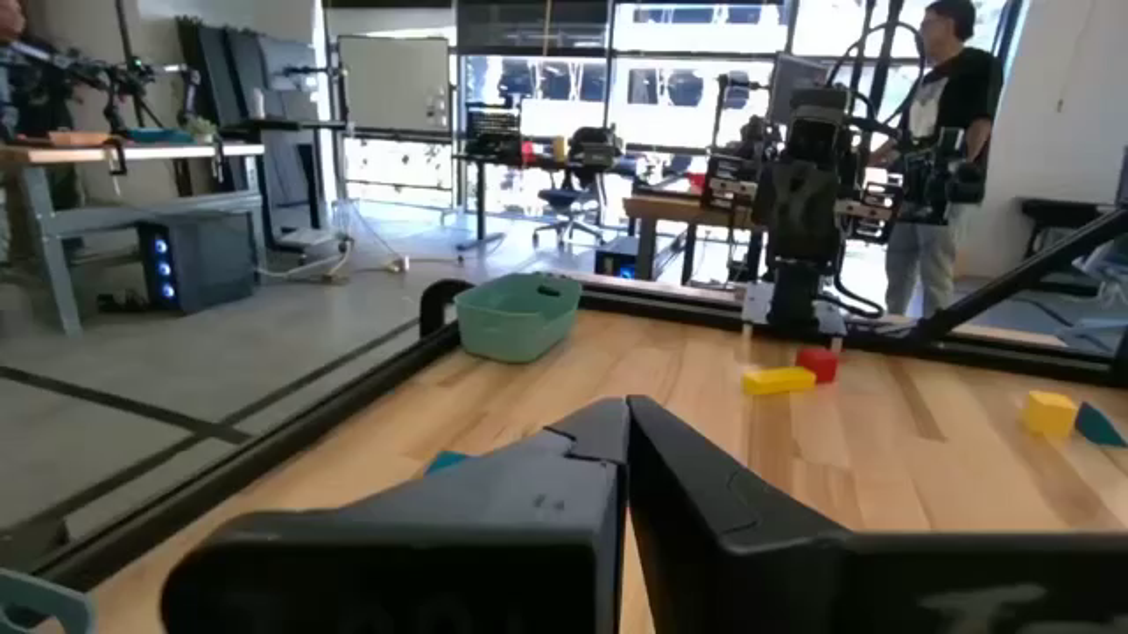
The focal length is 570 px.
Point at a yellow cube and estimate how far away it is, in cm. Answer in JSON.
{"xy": [1051, 407], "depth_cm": 51.6}
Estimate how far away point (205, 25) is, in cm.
377.8
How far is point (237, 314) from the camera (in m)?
3.225
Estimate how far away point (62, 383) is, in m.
2.341
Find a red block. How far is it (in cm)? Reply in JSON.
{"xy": [816, 360], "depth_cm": 60.2}
